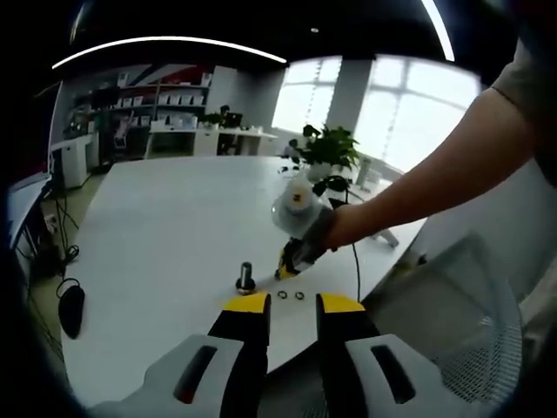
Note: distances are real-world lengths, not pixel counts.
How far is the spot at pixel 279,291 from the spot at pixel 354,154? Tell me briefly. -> approx 102.7 centimeters
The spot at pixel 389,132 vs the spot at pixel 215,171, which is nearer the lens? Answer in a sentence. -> The closer one is the spot at pixel 215,171.
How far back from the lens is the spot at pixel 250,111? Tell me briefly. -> 525.3 centimeters.
